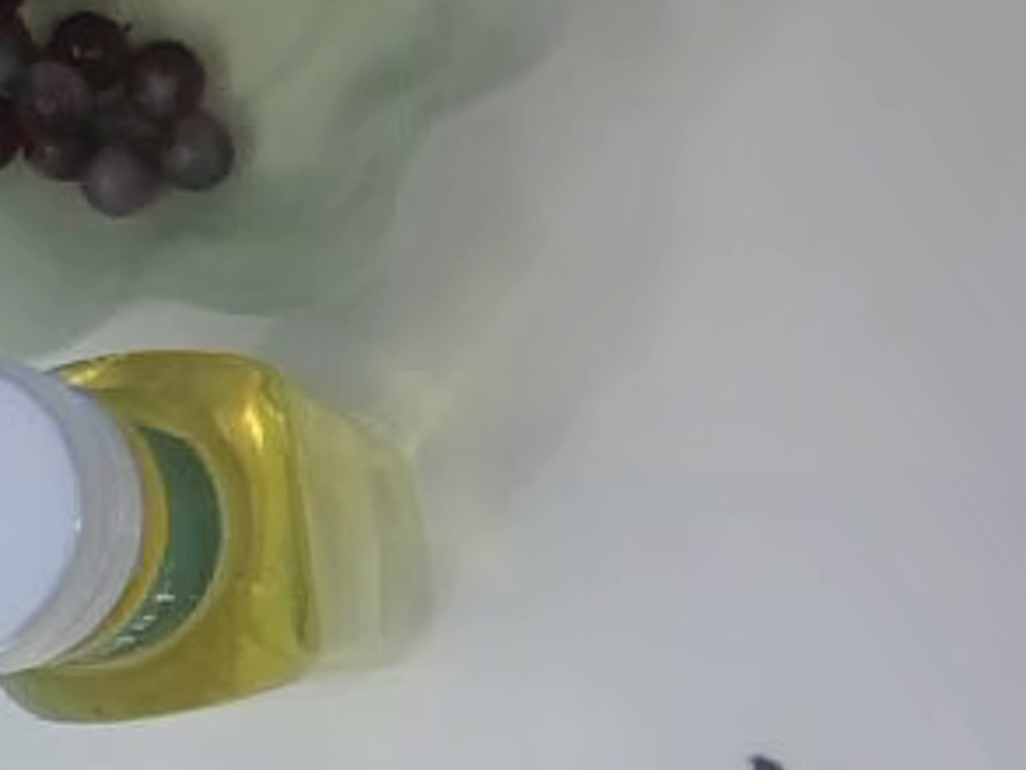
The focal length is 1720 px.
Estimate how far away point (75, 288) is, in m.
0.393
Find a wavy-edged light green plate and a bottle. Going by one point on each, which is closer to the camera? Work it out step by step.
Wavy-edged light green plate: at (369, 12), depth ≈ 42.2 cm
Bottle: at (134, 537), depth ≈ 22.9 cm
Compare the depths: 22.9 < 42.2
Closer to the camera: bottle
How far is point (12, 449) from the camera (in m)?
0.214
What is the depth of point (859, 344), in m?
0.401
